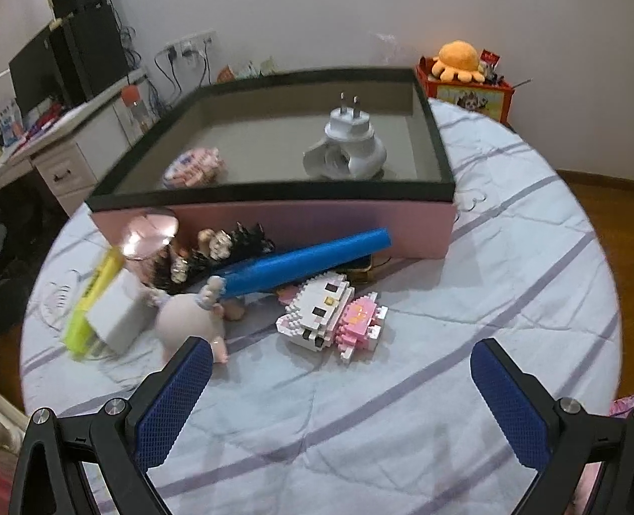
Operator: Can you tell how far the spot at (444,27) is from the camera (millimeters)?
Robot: 843 millimetres.
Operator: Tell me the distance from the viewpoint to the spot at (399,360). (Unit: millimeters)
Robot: 153 millimetres.
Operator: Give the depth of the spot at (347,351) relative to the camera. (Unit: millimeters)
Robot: 152 millimetres.
